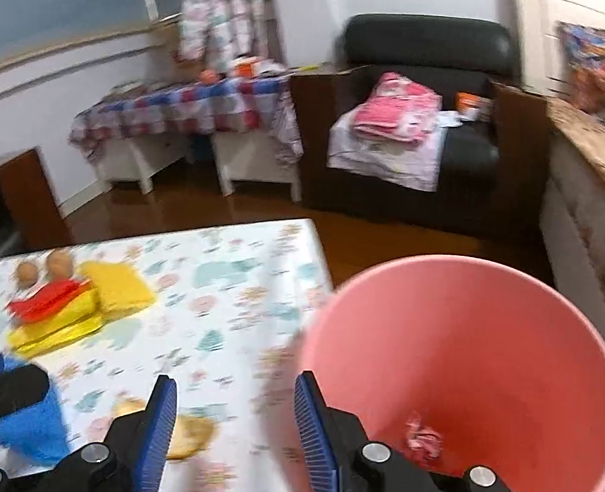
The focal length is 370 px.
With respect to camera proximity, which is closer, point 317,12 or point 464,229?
point 464,229

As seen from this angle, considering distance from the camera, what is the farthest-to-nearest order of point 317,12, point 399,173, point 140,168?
1. point 140,168
2. point 317,12
3. point 399,173

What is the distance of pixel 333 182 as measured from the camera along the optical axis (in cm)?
138.2

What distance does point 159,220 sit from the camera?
5.176 ft

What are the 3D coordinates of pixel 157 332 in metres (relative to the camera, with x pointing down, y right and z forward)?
(0.071, -0.119, 0.283)

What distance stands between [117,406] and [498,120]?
1.196 m

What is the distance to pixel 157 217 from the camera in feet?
5.312

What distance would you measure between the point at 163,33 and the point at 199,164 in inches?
32.62

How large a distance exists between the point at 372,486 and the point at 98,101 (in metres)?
2.342

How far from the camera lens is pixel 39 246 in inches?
38.24

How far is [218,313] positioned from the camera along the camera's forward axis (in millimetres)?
299

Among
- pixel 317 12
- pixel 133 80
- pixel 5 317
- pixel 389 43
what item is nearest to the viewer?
pixel 5 317

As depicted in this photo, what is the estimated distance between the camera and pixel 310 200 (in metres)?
1.477

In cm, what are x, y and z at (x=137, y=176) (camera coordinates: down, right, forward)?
(-40.2, -88.0, 184.5)

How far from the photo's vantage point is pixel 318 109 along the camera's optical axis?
1243 millimetres

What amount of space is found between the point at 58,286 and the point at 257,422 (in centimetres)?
21.8

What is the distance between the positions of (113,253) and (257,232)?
0.554 ft

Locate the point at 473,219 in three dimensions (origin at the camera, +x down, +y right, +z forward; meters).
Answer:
(-0.104, 0.603, 1.190)

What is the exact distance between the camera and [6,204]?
84.2cm

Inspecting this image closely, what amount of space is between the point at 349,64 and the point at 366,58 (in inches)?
3.89

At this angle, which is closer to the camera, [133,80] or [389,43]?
[389,43]

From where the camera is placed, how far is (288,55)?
70.00 inches
